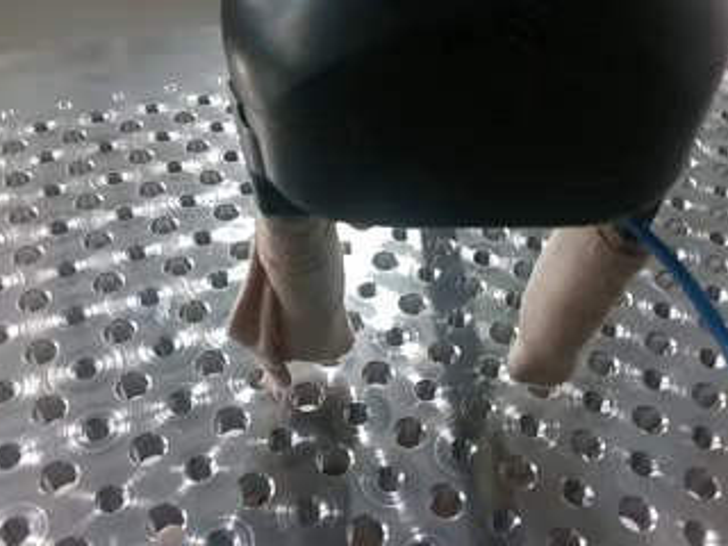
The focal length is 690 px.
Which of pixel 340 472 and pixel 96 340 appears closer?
pixel 340 472

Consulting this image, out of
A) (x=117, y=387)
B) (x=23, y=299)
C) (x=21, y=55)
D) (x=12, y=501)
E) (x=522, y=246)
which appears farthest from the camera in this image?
(x=21, y=55)

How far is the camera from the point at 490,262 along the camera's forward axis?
21.9 centimetres

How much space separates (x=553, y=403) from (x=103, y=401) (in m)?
0.116

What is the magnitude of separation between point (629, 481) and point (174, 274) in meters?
0.140

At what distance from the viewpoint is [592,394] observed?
18.3cm

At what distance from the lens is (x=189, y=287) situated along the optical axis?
0.207 m

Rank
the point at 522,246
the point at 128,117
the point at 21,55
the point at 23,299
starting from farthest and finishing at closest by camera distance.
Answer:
the point at 21,55
the point at 128,117
the point at 522,246
the point at 23,299

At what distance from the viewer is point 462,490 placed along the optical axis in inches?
6.37

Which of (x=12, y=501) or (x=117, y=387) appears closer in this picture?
(x=12, y=501)

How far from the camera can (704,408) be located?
7.12 inches

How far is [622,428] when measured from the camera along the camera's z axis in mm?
175

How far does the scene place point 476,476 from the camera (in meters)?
0.165

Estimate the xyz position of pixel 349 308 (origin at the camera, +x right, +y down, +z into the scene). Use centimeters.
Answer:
(-0.4, 1.0, 20.3)

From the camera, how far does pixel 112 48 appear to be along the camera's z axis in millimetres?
308

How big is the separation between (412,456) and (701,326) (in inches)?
3.91

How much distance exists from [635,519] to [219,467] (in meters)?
0.099

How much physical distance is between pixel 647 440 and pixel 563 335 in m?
0.048

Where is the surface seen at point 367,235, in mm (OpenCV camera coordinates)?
(1, -12, 226)

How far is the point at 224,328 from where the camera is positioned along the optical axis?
7.73 inches

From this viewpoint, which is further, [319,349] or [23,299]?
[23,299]

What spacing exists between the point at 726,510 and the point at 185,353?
0.142m

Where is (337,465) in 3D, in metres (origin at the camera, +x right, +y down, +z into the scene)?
(-0.006, 0.046, 0.166)
